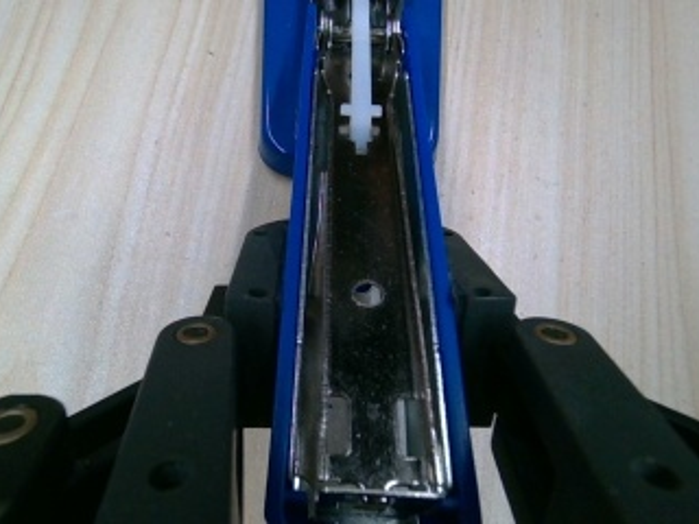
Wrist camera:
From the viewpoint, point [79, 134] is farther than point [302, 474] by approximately 7.0 centimeters.
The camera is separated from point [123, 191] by 12.9 centimeters.
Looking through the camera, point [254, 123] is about 13.8 centimeters away.
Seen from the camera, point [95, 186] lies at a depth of 12.8 centimeters.
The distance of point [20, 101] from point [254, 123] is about 7.0 centimeters.
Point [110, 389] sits 11.4 centimeters from the camera.
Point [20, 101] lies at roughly 13.4 centimeters from the camera.
